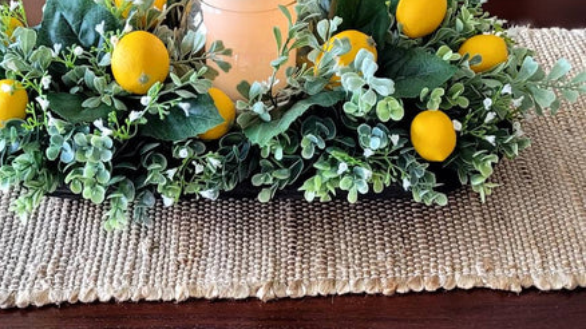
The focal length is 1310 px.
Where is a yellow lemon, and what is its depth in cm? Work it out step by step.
Position in the image: (139, 62)
Endpoints: (133, 92), (146, 31)
Apparent size = √((146 - 133)² + (92 - 31)²) = 62 px
Real size ≈ 4.7 cm
Depth = focal length · real size / apparent size = 1310 · 4.7 / 62 = 99.3 cm
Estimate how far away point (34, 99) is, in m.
0.987
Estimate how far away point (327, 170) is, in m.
0.971
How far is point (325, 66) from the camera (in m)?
0.977
